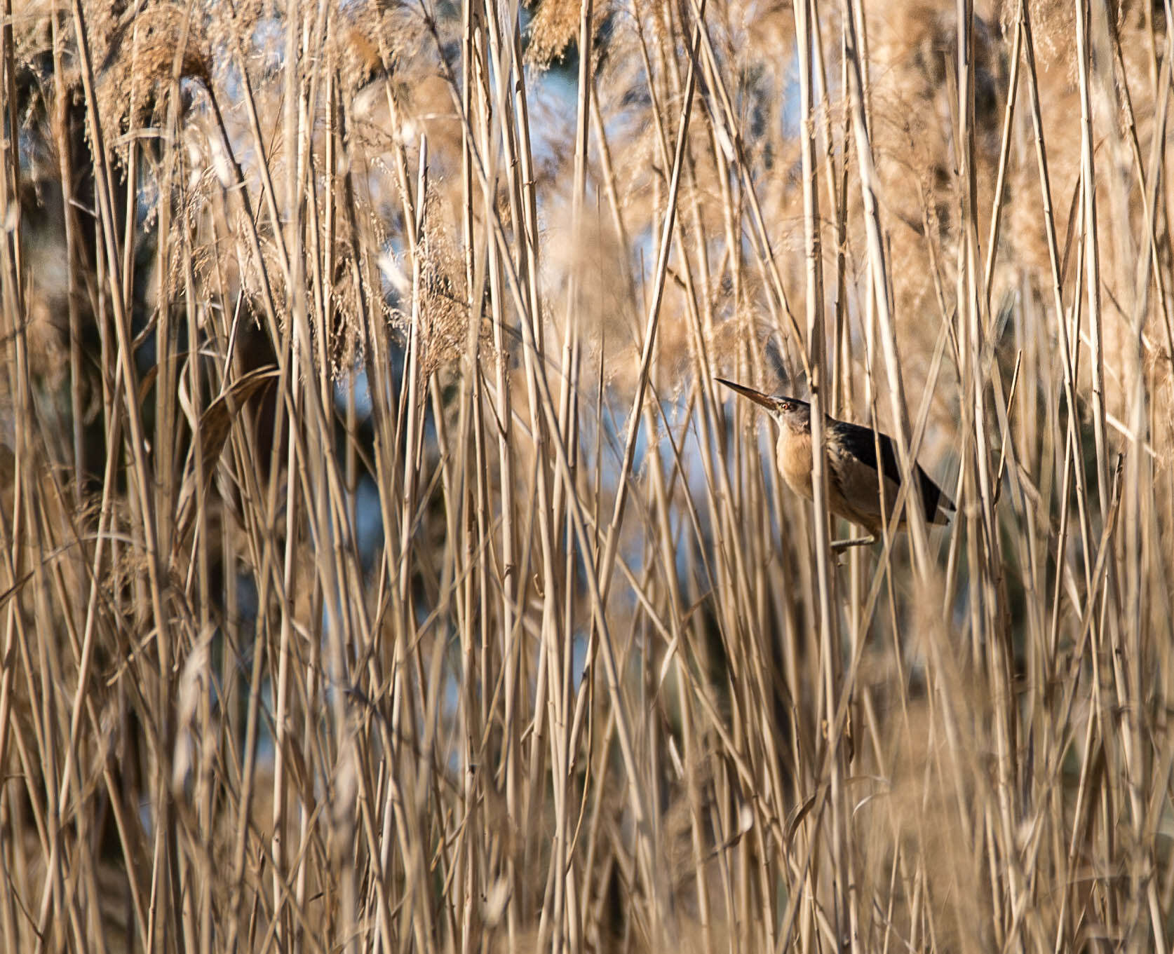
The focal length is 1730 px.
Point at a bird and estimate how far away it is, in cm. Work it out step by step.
Pixel: (846, 467)
Edges: (717, 380), (943, 523)
Apparent span = sqrt((943 - 717)^2 + (523 - 380)^2) = 267 px
Physical span ≈ 27.0 cm
Distance = focal length * physical span / apparent span = 1730 * 27.0 / 267 = 174.9 cm
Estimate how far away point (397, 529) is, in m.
1.33
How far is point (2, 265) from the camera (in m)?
1.32
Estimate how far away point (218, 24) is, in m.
1.31
